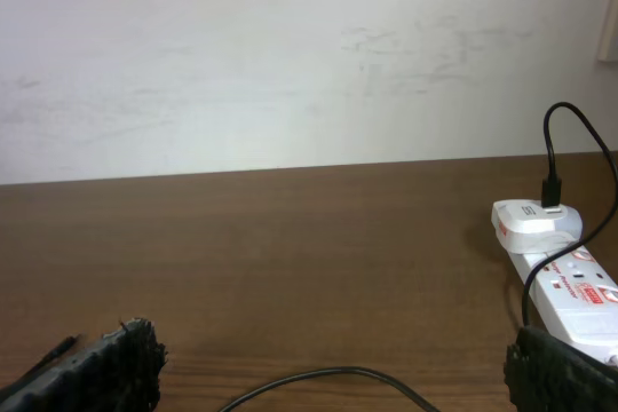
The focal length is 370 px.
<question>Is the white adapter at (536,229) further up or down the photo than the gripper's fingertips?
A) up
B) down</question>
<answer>A</answer>
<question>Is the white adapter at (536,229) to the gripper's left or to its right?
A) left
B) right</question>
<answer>B</answer>
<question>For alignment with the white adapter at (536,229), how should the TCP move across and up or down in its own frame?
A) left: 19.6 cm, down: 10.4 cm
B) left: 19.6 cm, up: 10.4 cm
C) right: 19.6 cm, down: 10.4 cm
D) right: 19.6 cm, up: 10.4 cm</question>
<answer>C</answer>
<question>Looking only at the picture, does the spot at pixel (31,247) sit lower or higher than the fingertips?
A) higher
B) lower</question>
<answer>A</answer>
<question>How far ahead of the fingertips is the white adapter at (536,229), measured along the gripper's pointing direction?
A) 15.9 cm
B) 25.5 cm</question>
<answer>B</answer>
